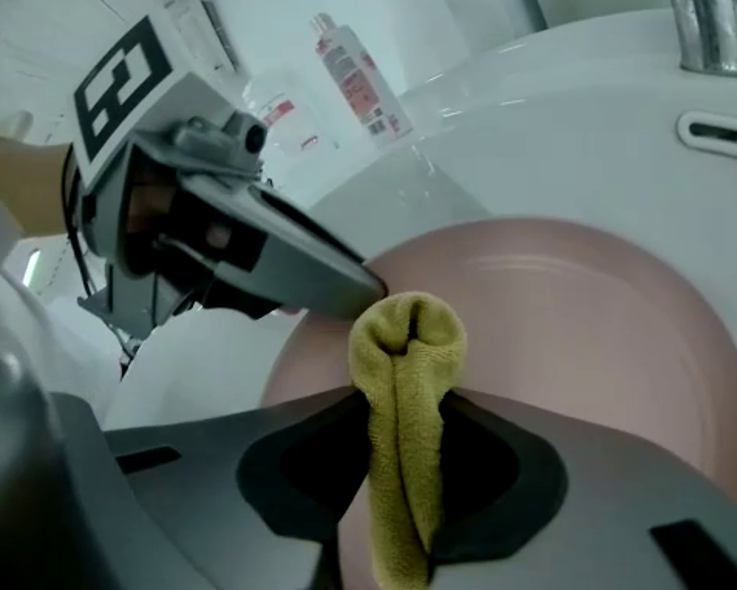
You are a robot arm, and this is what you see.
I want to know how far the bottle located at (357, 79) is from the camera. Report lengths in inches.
9.8 in.
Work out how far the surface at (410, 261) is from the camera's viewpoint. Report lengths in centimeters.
12.2 cm.
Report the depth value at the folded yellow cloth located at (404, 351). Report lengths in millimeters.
95 mm.
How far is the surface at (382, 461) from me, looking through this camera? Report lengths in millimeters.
92 mm.
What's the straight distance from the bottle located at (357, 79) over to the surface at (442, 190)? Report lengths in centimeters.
20.2 cm.
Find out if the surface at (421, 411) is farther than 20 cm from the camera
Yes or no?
No.
